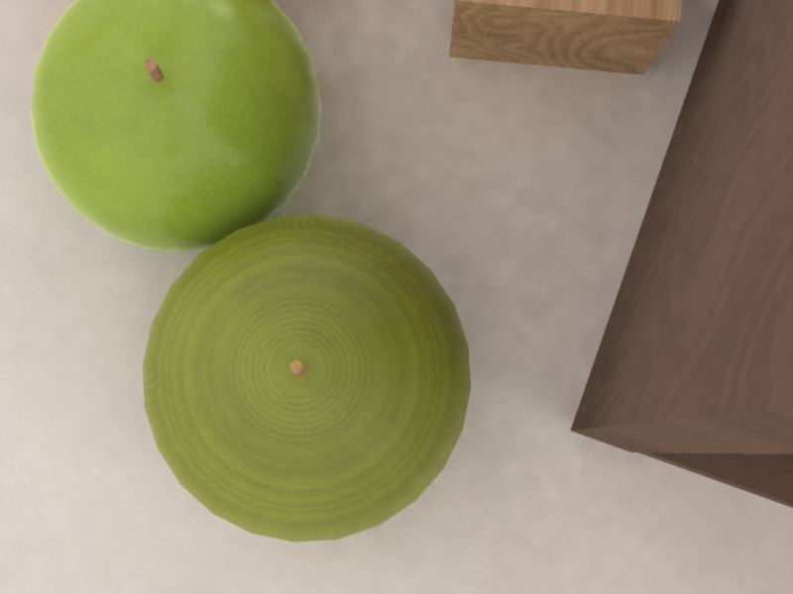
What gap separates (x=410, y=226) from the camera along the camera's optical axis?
38.0cm

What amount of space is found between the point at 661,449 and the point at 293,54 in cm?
11.6

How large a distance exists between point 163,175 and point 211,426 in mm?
54

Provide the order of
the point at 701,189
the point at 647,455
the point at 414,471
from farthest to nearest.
1. the point at 647,455
2. the point at 414,471
3. the point at 701,189

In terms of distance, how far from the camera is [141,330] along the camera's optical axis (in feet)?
1.237

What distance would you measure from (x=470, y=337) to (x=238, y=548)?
0.076m

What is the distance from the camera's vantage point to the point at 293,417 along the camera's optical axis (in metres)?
0.310

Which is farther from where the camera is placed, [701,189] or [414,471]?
[414,471]

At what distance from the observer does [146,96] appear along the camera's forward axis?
1.056ft

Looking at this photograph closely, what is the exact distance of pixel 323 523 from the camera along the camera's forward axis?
32.3cm

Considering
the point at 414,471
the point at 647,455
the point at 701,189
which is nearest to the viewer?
the point at 701,189

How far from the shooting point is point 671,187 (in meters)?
0.346

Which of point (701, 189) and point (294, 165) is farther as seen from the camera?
point (294, 165)

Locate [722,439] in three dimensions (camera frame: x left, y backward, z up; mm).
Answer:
(-51, -243, -22)

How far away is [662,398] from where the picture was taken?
256 millimetres

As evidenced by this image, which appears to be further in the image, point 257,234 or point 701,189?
point 257,234

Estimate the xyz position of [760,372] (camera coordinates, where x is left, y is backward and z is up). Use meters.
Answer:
(-0.045, -0.190, -0.009)

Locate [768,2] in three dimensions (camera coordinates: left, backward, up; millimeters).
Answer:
(-71, -297, 57)

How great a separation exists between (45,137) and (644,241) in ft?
0.452

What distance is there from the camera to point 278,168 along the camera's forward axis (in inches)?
13.25

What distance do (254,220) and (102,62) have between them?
48 millimetres

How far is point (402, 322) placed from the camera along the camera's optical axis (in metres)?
0.317
